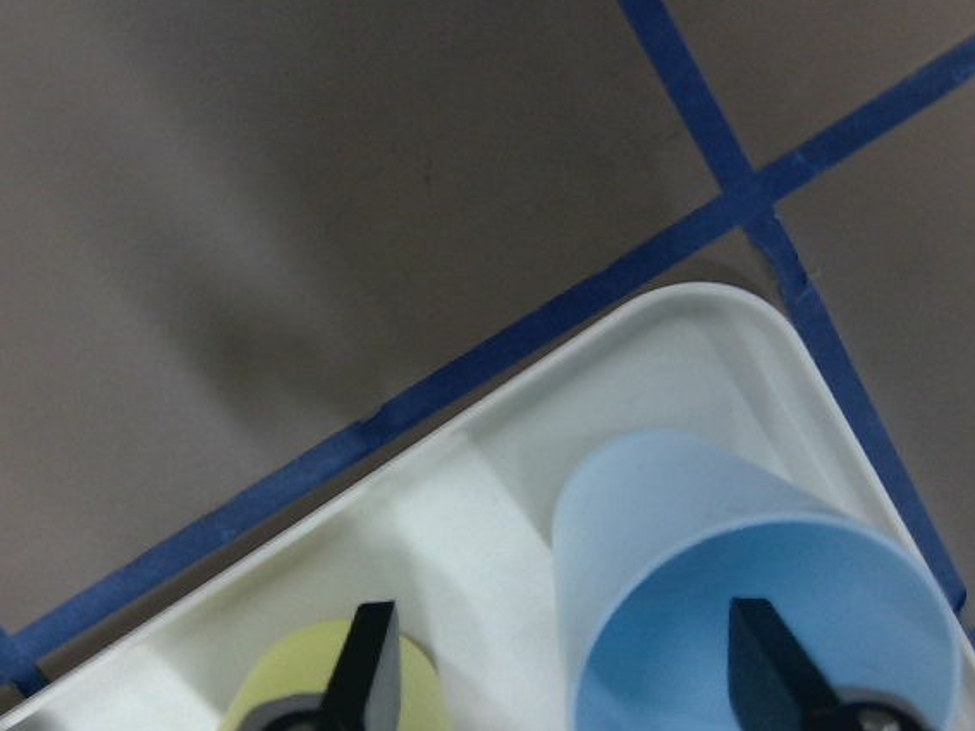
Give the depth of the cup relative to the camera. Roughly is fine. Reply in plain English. 6 in, roughly.
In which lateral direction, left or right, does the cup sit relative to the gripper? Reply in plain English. That's right.
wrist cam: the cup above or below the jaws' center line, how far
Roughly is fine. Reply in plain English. Looks like 1 in up.
